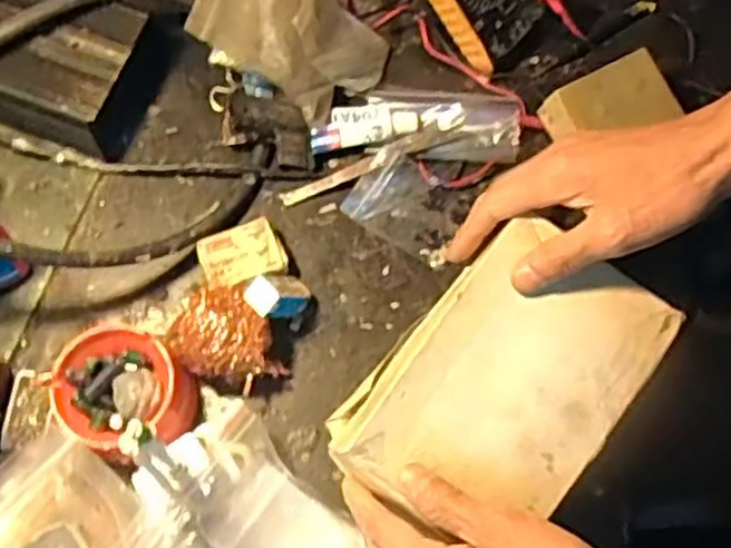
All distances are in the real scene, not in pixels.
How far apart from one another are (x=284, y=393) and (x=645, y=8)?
1.383 feet

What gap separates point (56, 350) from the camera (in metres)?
0.56

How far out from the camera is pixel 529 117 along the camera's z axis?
24.27 inches

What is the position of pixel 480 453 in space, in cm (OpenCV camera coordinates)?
(6.4, 10.1, 45.9)

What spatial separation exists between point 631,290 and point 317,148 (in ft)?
0.82

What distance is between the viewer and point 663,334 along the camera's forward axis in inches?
18.63

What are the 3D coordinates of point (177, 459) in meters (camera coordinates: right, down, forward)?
(-0.115, 0.113, 0.493)

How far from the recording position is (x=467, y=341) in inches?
18.50

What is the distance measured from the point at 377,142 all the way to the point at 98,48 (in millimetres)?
210

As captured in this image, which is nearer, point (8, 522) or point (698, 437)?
point (8, 522)

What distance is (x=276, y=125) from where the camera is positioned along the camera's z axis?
1.946 ft

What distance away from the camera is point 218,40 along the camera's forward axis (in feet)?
1.78

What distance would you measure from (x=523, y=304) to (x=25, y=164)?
378 mm

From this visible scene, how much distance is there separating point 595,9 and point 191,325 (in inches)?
16.65

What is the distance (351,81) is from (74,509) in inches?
14.05

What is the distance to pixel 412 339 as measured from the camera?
508 millimetres

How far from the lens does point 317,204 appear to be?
602 mm

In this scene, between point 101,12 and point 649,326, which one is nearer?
point 649,326

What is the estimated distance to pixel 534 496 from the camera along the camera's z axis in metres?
0.46

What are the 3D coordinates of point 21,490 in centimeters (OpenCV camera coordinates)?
(-20.6, 13.0, 48.1)

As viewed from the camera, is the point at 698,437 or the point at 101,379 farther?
the point at 698,437

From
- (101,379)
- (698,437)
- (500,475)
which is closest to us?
(500,475)

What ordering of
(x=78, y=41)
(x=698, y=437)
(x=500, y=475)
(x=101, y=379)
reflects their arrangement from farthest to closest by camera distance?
1. (x=698, y=437)
2. (x=78, y=41)
3. (x=101, y=379)
4. (x=500, y=475)
